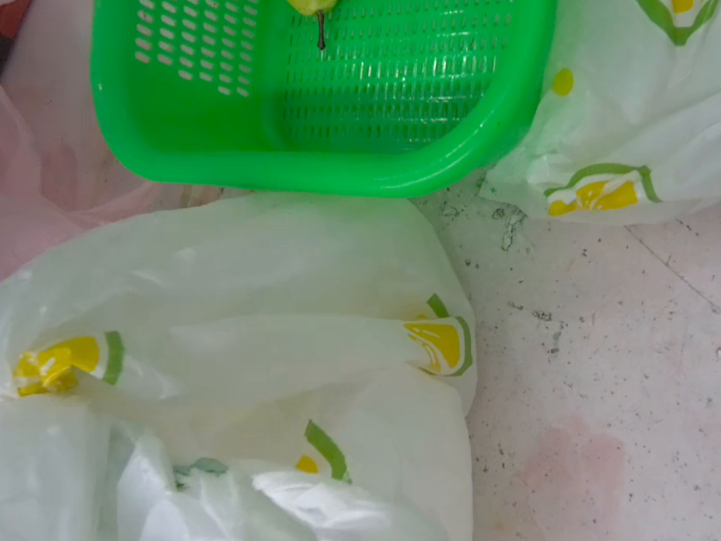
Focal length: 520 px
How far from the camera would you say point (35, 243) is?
0.431 meters
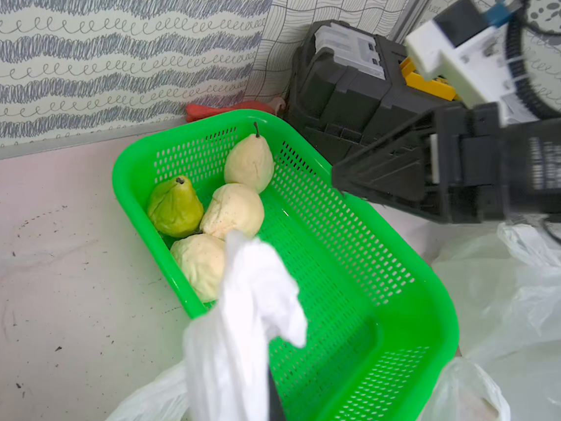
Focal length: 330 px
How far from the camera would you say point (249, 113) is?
0.472 meters
